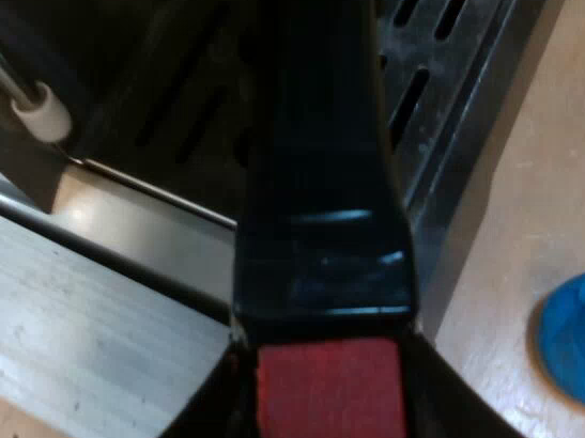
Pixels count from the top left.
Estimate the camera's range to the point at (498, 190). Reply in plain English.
The point at (498, 190) lies at roughly 268 mm from the camera.
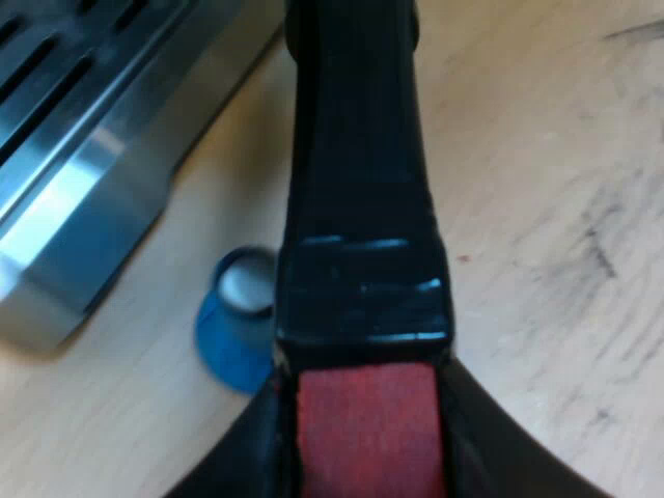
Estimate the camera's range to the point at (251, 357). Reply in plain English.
The point at (251, 357) lies at roughly 228 mm from the camera.
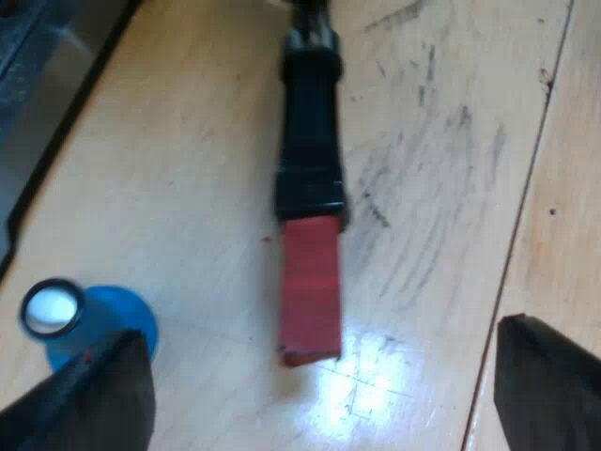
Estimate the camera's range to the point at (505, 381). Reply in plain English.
The point at (505, 381) lies at roughly 115 mm from the camera.
